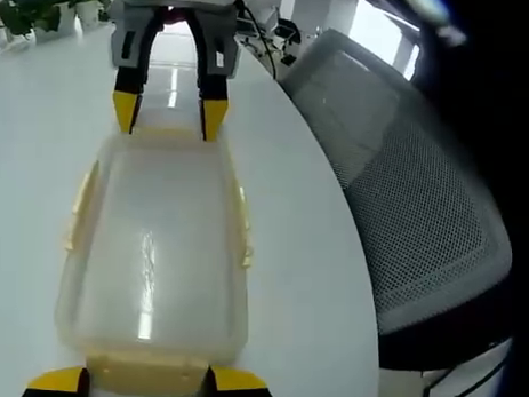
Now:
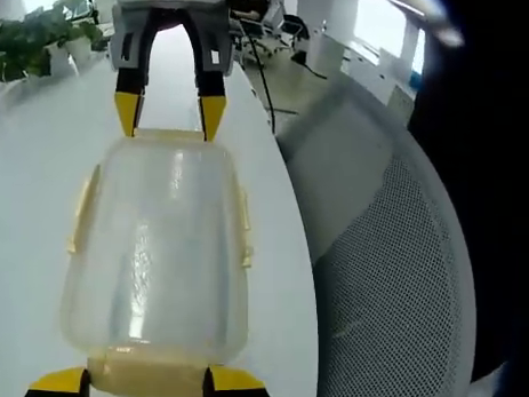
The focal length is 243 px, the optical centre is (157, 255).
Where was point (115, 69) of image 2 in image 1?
moved
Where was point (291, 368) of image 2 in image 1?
[342, 231]
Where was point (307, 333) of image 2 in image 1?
[344, 203]
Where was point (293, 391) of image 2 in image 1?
[351, 256]
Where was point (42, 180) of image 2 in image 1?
[53, 85]
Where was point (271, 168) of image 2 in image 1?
[276, 93]
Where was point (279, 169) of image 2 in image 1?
[283, 95]
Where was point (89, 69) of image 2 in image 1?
[94, 30]
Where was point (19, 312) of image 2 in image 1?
[11, 175]
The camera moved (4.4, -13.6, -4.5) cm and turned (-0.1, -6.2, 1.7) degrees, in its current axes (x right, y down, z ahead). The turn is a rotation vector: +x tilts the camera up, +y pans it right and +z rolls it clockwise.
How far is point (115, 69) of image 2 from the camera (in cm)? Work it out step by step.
In image 1: it moved, so can't triangulate
Depth by eye ≈ 15.6 cm
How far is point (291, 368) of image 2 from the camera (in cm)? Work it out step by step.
In image 1: (342, 231)
Lens distortion: too large to triangulate
Depth by eye ≈ 19.1 cm
